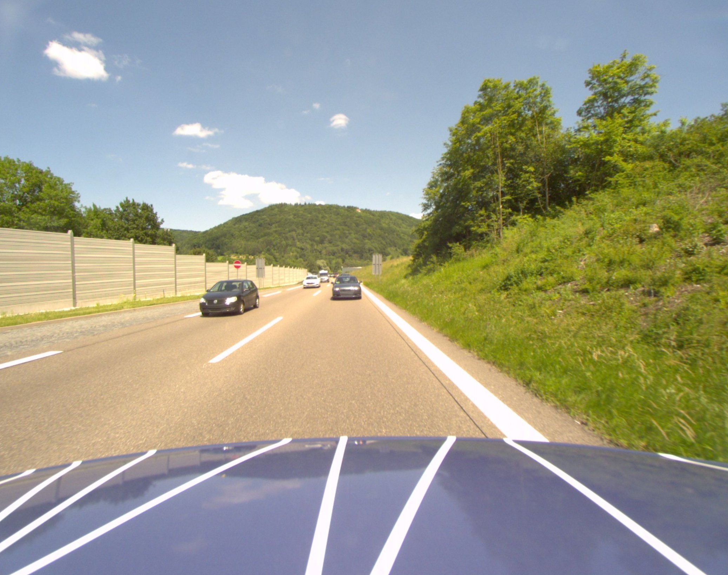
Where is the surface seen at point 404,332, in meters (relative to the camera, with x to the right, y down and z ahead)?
(1.10, 1.26, 9.13)

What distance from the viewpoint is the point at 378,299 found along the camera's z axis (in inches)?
750

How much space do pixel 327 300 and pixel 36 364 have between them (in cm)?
1398

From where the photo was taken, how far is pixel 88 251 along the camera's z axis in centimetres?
1684

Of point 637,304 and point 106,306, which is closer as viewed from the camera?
point 637,304

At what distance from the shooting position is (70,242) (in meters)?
15.8

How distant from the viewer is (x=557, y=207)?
2582 cm

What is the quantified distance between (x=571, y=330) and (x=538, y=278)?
627cm

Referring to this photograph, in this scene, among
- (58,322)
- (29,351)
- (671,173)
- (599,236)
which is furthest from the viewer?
(671,173)

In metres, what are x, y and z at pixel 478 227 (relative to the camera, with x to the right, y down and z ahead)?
(9.11, -4.81, 26.20)

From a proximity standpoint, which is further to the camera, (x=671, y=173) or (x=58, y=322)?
(x=671, y=173)

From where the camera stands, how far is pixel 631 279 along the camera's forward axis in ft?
30.0

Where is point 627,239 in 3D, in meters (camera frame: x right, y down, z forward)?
(9.44, -1.75, 12.12)

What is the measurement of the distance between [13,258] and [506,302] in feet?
69.9

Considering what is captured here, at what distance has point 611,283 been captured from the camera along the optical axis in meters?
9.34

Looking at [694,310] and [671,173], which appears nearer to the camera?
[694,310]

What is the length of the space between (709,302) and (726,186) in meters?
11.3

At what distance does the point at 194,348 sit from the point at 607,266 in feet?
38.6

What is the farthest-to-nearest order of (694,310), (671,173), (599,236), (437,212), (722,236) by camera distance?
(437,212), (671,173), (599,236), (722,236), (694,310)

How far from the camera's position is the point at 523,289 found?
1211 centimetres

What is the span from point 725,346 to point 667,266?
525 centimetres

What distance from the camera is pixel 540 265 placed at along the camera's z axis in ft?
45.4

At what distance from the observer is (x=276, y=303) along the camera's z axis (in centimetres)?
1837
